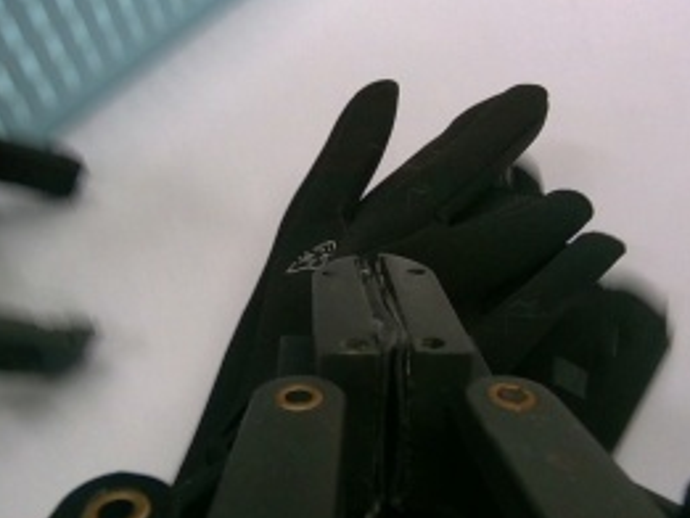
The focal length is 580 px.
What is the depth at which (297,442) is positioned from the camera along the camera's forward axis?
0.199ft

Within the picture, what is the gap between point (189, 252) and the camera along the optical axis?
0.230 metres

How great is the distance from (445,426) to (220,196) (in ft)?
0.624

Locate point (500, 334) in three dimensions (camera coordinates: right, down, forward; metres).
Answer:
(0.039, 0.019, 0.145)

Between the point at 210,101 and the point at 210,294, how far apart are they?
0.397ft

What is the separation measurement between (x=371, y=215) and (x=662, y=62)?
19.0 centimetres

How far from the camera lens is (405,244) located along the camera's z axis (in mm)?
162

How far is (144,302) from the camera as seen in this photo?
21.7cm

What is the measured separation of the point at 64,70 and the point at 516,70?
0.217m

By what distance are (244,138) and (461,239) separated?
14.1 centimetres

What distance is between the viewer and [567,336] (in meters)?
0.163

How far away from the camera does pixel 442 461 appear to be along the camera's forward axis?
0.077 m

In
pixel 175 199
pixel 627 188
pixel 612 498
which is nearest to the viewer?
pixel 612 498

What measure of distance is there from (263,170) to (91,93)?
0.366 feet

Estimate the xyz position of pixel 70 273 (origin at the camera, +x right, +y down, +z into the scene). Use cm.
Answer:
(-11.3, 0.6, 23.1)

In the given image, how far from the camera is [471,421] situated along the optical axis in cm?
6.8

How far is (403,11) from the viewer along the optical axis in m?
0.320

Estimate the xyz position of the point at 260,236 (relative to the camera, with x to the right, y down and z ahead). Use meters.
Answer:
(-0.034, -0.009, 0.231)

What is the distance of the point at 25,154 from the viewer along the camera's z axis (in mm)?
234

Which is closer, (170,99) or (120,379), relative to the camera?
(120,379)

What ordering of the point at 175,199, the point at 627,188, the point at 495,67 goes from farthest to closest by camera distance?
1. the point at 495,67
2. the point at 175,199
3. the point at 627,188

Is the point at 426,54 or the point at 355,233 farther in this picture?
the point at 426,54

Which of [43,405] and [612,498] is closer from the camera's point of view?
[612,498]
